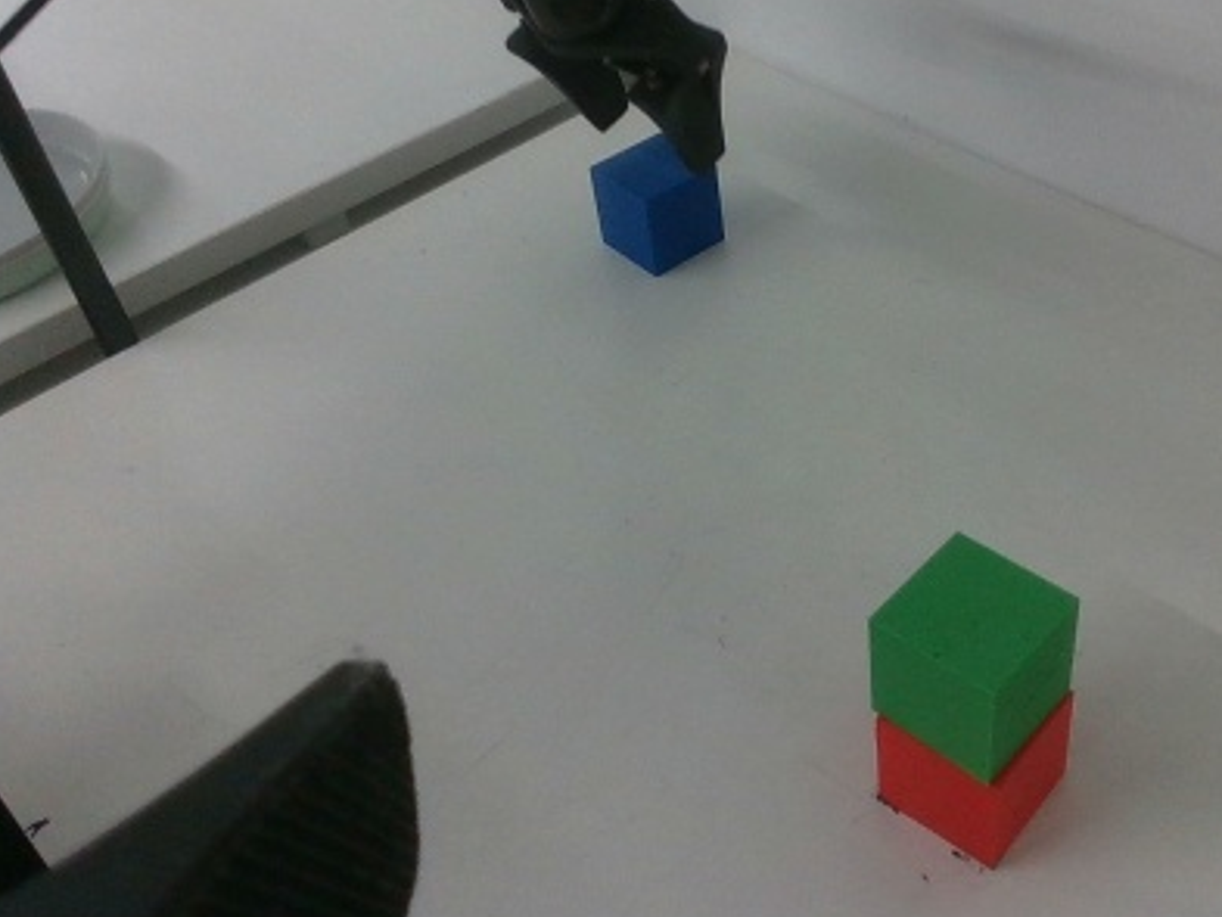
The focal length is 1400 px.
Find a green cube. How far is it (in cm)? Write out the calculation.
Position in the image: (981, 620)
Opposite edges: (916, 734), (1023, 570)
Apparent size = √((1023 − 916)² + (734 − 570)²) = 196 px
True size ≈ 6.7 cm
Depth = focal length × true size ÷ apparent size = 1400 × 6.7 ÷ 196 = 47.9 cm
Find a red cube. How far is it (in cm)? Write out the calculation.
Position in the image: (981, 812)
Opposite edges: (884, 799), (1060, 776)
Apparent size = √((1060 − 884)² + (799 − 776)²) = 177 px
True size ≈ 6.4 cm
Depth = focal length × true size ÷ apparent size = 1400 × 6.4 ÷ 177 = 50.6 cm
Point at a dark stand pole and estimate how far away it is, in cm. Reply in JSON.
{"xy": [38, 181], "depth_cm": 66.5}
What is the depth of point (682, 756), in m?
0.547
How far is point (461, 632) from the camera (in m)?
0.598
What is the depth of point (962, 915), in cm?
49.4
